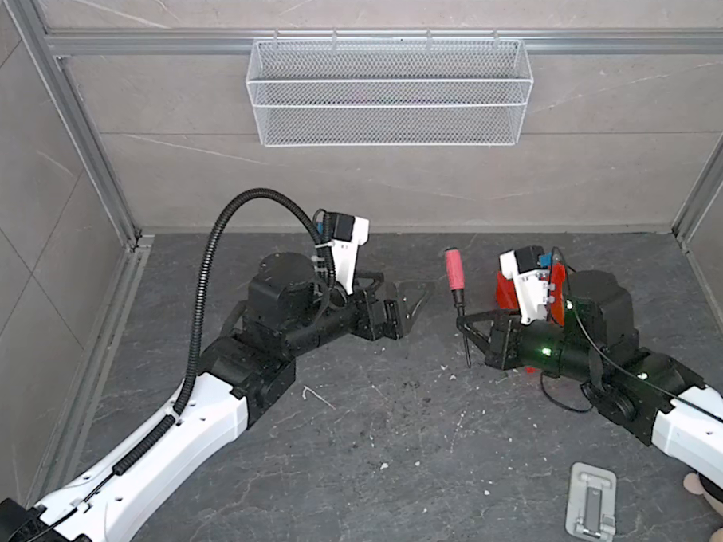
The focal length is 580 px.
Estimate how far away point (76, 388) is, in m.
1.060
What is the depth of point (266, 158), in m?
1.167
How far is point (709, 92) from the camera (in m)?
1.026
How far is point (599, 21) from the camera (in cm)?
93.0
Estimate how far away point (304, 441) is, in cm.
93.8
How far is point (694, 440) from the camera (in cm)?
52.1
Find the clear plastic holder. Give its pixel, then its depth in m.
(591, 511), 0.848 m
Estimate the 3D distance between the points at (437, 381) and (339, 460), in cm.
21.5
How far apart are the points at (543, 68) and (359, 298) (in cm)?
58.8
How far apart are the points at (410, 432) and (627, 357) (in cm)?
43.2
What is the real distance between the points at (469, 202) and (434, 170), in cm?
11.4
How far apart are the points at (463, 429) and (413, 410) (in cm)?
8.8
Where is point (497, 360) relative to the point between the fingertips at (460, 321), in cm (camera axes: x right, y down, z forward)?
3.1, 3.9, -9.5
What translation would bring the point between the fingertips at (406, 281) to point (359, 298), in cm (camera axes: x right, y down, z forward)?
-5.8, 1.9, -8.9
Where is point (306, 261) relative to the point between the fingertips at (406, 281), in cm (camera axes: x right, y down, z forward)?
-11.0, -2.2, -14.6
